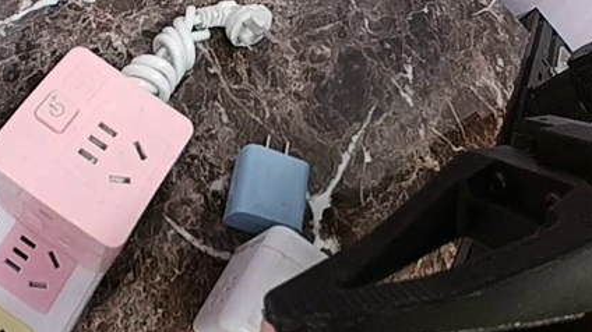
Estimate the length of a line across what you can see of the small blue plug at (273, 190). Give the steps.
Physical size ≈ 4.3 cm
Endpoints: (230, 182), (306, 197)
Size in the image = √((306 - 230)² + (197 - 182)²) = 77 px
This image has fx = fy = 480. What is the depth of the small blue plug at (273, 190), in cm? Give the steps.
Distance from the camera = focal length × physical size / size in the image = 480 × 4.3 / 77 = 26.8 cm
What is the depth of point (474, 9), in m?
0.509
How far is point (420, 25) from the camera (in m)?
0.439
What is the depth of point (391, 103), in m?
0.374
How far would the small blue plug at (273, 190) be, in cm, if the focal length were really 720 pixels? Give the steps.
Distance from the camera = focal length × physical size / size in the image = 720 × 4.3 / 77 = 40.2 cm
